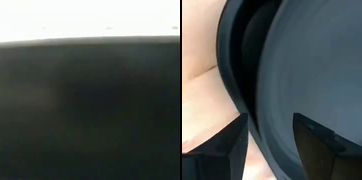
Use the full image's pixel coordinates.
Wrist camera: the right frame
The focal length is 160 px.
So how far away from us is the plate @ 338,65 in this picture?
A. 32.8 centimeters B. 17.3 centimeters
B
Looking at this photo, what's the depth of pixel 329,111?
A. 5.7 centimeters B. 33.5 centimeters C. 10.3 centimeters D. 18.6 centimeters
D
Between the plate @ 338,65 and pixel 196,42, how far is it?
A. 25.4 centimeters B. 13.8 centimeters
B
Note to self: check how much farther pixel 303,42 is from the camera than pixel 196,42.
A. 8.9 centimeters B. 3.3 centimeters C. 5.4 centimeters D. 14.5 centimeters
B
